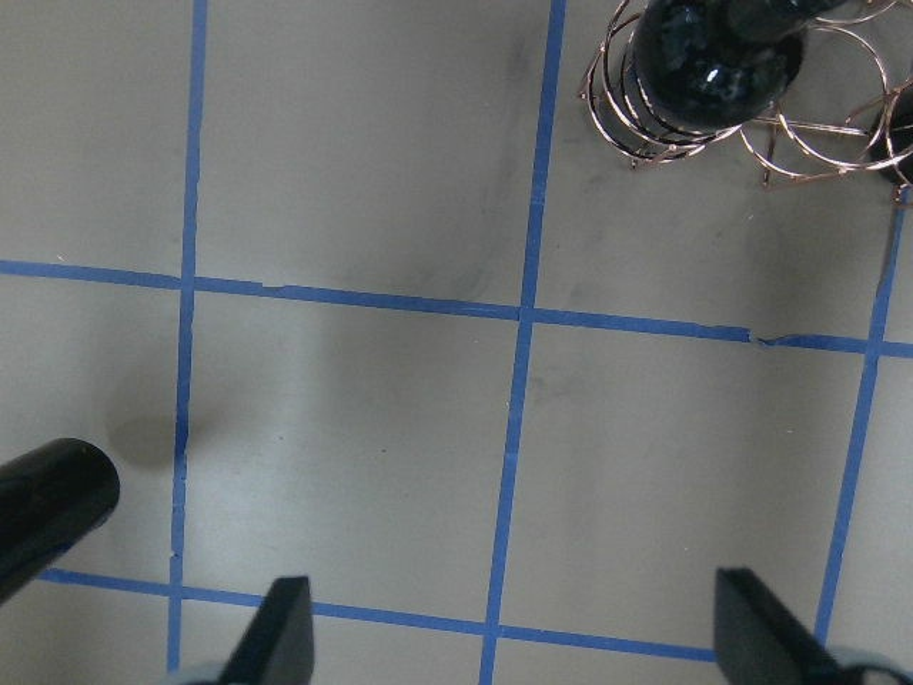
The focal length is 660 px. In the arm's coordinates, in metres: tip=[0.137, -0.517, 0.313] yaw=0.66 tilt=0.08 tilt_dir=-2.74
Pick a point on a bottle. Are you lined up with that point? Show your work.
Bottle: at (711, 60)
Spot straight below the gripper: (510, 392)
Error right in the picture: about 0.085 m
Error up in the picture: about 0.165 m
Picture right, in the arm's axes = (cos(yaw), sin(yaw)) = (cos(0.66), sin(0.66)) = (0.790, 0.613)
Picture up, in the arm's axes = (-sin(yaw), cos(yaw)) = (-0.613, 0.790)
Move = error right * picture right + error up * picture up = 0.085 * (0.790, 0.613) + 0.165 * (-0.613, 0.790) = (-0.034, 0.182) m
New position = tip + move = (0.137, -0.517) + (-0.034, 0.182) = (0.103, -0.335) m
Distance to move = sqrt((-0.034)^2 + 0.182^2) = 0.185 m
Lined up (within 0.02 m)? 0.185 >= 0.02, so no
